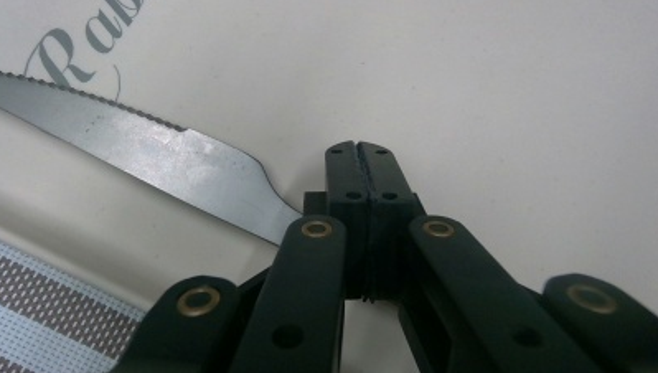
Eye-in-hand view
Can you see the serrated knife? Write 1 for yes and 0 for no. 1
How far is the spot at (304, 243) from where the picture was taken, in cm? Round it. 7 centimeters.
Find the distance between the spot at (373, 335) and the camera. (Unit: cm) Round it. 10 centimeters.
